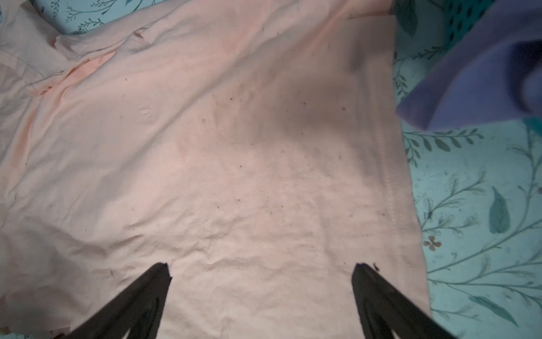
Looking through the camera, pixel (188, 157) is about 23 centimetres away.
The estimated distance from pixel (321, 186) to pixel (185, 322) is 23 centimetres.
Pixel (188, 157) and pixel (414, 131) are 23 centimetres apart.
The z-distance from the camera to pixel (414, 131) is 17 centimetres.
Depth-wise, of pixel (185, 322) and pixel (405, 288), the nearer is pixel (405, 288).
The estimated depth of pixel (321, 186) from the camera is 19 centimetres.
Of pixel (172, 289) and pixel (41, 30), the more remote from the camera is pixel (41, 30).
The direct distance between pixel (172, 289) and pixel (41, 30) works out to 42 centimetres.
